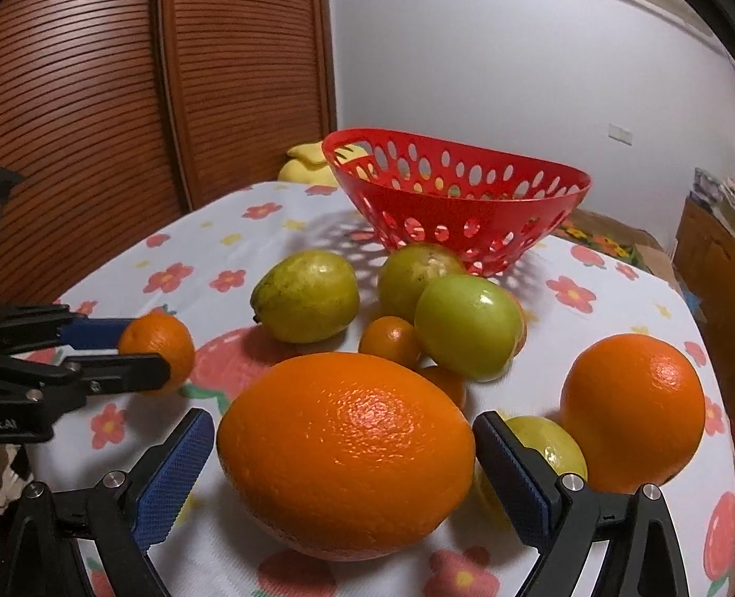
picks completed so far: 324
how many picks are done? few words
324 picks done
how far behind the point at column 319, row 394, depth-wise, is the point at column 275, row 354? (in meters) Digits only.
0.114
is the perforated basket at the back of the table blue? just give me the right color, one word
Red
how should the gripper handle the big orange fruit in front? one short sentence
Close both jaws gently and evenly around its sides so it doesn't get squeezed or roll away.
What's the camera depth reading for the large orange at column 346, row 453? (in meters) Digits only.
0.075
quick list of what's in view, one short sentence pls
Several orange, green and yellowish fruits, a perforated basket, a flower-print tablecloth, gripper jaws and a slatted wooden door.
